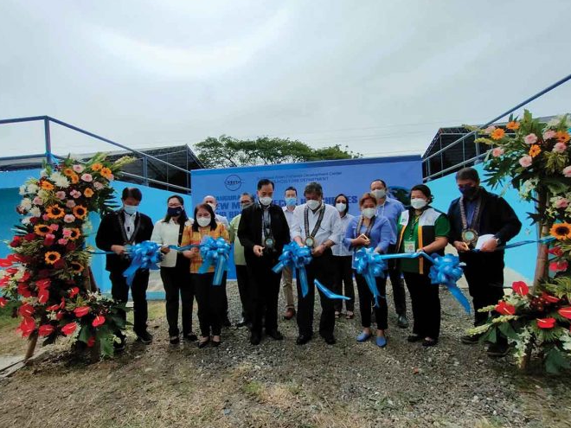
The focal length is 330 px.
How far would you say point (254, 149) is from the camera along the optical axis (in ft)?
97.6

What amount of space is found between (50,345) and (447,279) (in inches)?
161

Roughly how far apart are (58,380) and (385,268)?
3.03m

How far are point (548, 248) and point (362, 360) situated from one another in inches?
68.7

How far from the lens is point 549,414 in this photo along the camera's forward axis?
203 centimetres

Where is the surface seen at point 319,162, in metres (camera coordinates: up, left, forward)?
(0.90, -0.60, 5.75)

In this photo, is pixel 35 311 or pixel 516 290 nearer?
pixel 516 290

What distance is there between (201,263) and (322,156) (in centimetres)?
2734

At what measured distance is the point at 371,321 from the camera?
150 inches

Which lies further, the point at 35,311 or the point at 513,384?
the point at 35,311

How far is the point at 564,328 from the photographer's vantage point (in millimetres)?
2354

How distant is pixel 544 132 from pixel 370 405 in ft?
7.71

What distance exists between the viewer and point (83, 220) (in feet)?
10.6

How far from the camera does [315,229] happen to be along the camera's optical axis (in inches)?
129

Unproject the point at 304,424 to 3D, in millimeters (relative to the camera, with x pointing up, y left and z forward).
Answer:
(-1336, -119, 2083)

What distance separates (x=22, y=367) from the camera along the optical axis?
3.18m

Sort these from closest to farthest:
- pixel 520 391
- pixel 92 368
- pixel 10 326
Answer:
pixel 520 391
pixel 92 368
pixel 10 326

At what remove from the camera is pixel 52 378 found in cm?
292

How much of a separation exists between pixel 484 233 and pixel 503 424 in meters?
1.48

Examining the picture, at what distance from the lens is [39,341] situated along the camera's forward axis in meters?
3.77

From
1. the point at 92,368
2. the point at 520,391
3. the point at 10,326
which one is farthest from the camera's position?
the point at 10,326

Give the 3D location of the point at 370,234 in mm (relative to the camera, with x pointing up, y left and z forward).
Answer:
(-207, -848, 3275)
